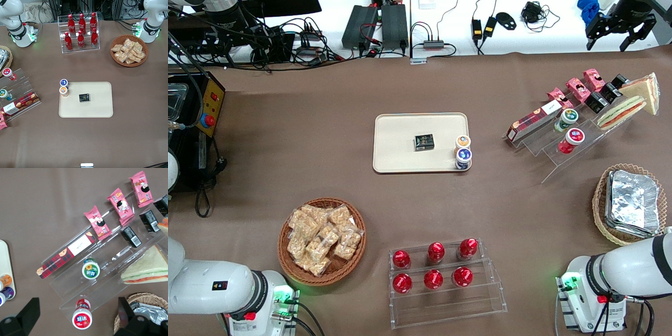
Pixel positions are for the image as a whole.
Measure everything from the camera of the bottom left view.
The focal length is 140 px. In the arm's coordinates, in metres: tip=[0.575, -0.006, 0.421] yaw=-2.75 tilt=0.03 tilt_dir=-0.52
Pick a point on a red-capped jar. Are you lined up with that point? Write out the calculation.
Red-capped jar: at (81, 318)
Spot straight below the gripper: (88, 254)
Offset right in the picture: about -0.015 m
Offset up in the picture: about -0.149 m
Picture right, in the arm's axes = (cos(yaw), sin(yaw)) = (cos(-2.75), sin(-2.75)) = (-0.924, -0.382)
Picture up, in the arm's axes = (-sin(yaw), cos(yaw)) = (0.382, -0.924)
Move = offset right * picture right + offset up * picture up = -0.015 * (-0.924, -0.382) + (-0.149) * (0.382, -0.924) = (-0.043, 0.143) m
Goal = tip + move = (0.575, -0.006) + (-0.043, 0.143) = (0.532, 0.137) m
Length of the move = sqrt((-0.043)^2 + 0.143^2) = 0.149 m
Lined up (within 0.02 m)? 0.149 >= 0.02, so no
